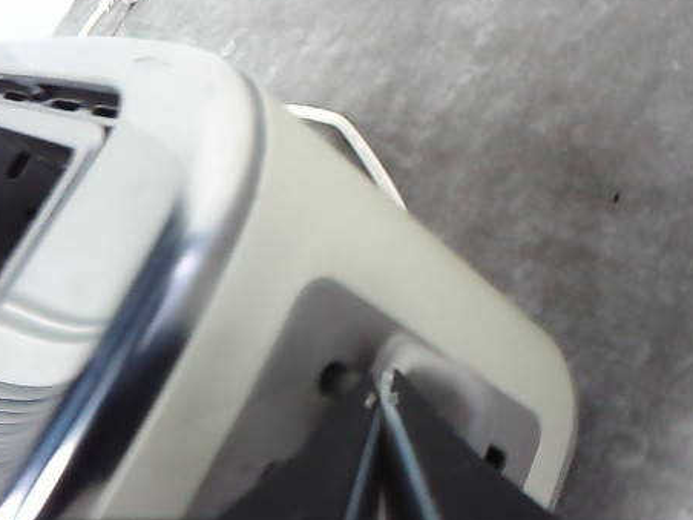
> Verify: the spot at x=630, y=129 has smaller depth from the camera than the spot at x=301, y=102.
Yep
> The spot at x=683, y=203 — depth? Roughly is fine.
It's about 0.25 meters away.
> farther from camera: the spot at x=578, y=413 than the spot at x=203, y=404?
Yep
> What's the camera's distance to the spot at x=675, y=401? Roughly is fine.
The depth is 0.23 meters.
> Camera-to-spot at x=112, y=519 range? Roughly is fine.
The depth is 0.12 meters.
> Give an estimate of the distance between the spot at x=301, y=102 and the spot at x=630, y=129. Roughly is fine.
The distance is about 0.23 meters.
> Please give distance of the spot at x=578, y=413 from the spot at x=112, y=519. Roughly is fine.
My estimate is 0.18 meters.
